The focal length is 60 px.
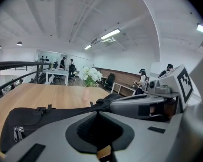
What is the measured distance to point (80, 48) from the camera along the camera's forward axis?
15.960 ft

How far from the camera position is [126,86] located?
7.855 feet

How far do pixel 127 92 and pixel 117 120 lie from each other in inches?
125.73

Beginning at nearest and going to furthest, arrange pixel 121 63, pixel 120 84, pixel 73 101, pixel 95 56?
pixel 73 101 < pixel 120 84 < pixel 121 63 < pixel 95 56

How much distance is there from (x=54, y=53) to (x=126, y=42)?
5792 mm

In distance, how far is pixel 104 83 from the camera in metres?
3.70

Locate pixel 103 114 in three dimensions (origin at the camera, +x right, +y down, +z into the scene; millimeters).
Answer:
(4, 61, 92)

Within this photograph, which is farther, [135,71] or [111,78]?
[111,78]

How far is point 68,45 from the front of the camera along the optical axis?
4.22 meters

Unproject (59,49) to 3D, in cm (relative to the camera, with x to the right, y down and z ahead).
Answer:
(-368.3, -289.4, 391.6)

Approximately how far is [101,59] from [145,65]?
339.3 centimetres

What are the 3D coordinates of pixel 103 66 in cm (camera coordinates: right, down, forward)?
(21.3, -112.9, 442.8)

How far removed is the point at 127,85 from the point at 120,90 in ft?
1.88

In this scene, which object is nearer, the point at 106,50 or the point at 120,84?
the point at 120,84

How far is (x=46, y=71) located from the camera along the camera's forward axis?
1.32 meters

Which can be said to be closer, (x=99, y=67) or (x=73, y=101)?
(x=73, y=101)

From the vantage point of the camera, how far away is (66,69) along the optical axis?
4.67 metres

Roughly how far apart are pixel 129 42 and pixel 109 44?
133.8 cm

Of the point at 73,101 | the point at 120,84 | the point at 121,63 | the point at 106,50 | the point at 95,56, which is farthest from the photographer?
the point at 95,56

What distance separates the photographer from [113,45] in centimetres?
352.5

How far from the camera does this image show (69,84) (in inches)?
114.19

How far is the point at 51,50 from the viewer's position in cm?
354.0

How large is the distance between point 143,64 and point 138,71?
1.354ft
